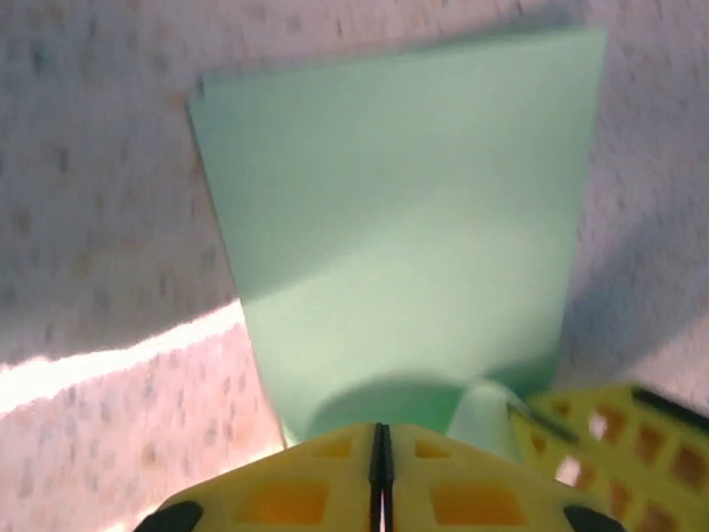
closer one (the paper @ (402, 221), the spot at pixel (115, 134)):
The spot at pixel (115, 134)
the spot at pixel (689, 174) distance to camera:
0.180 meters
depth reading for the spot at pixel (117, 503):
0.116 meters
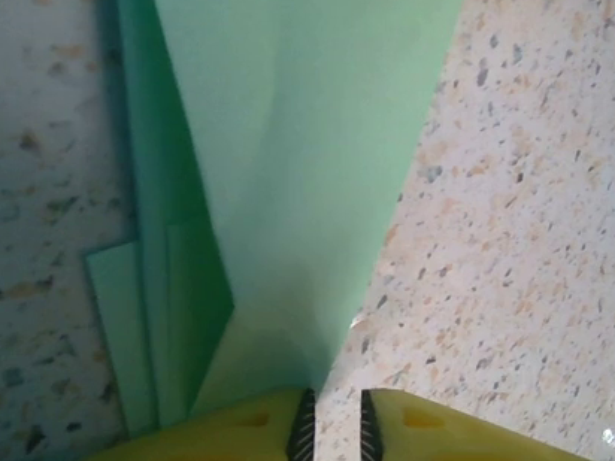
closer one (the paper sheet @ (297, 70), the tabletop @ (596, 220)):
The paper sheet
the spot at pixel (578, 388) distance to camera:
0.178 meters
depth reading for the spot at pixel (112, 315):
0.069 meters
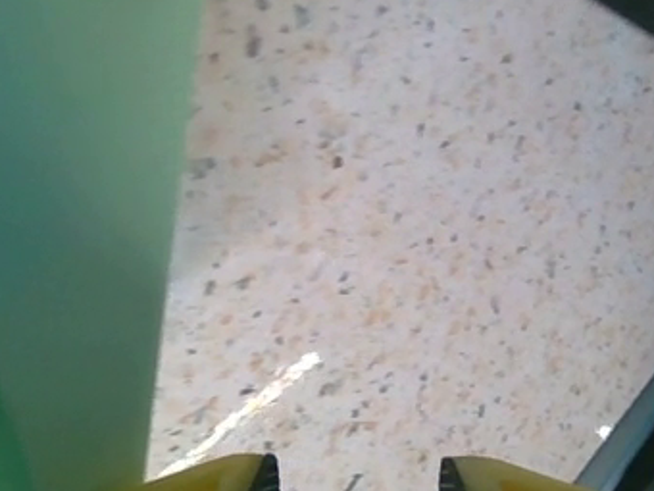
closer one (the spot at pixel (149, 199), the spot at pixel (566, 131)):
The spot at pixel (149, 199)
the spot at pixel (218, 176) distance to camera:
0.108 meters
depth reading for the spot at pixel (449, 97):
0.142 meters
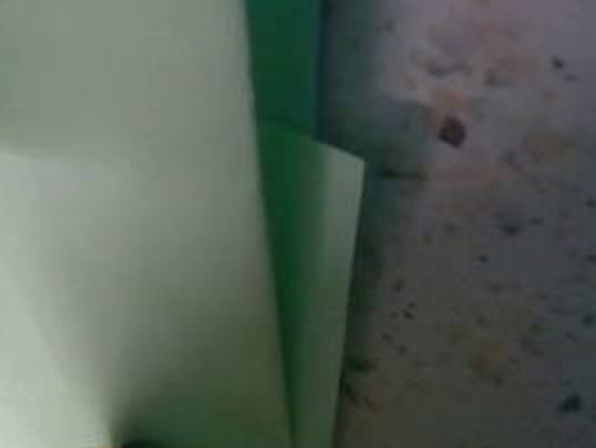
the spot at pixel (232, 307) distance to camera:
0.077 meters
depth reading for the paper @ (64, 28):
0.073 meters
